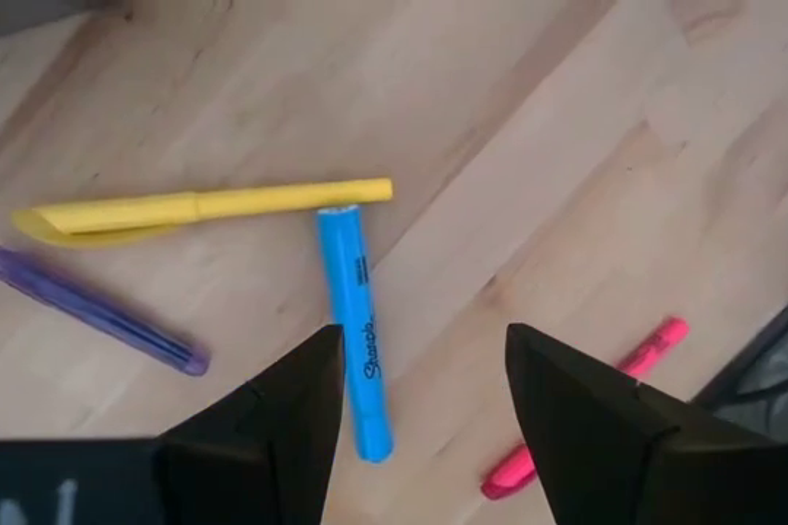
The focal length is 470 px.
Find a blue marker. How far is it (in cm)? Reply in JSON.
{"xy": [339, 219], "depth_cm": 18.2}
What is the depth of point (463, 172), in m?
0.203
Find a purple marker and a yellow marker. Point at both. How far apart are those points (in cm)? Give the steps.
Purple marker: pixel (10, 264), depth ≈ 17.4 cm
Yellow marker: pixel (114, 220), depth ≈ 17.6 cm
Offset across the image ≈ 4.1 cm
Depth offset = 17.6 - 17.4 = 0.2 cm
Straight-line distance = sqrt(offset across the image^2 + depth offset^2) = sqrt(4.1^2 + 0.2^2) = 4.1 cm
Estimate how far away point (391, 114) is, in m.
0.190
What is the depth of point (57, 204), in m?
0.174
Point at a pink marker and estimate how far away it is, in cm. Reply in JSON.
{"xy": [514, 473], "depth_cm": 25.0}
